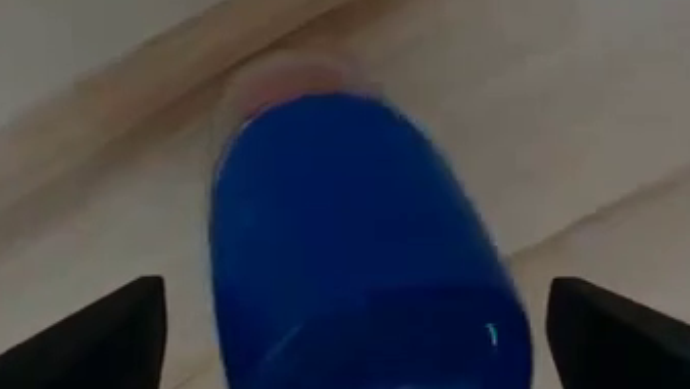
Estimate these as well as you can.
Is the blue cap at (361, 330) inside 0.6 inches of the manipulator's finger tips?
no
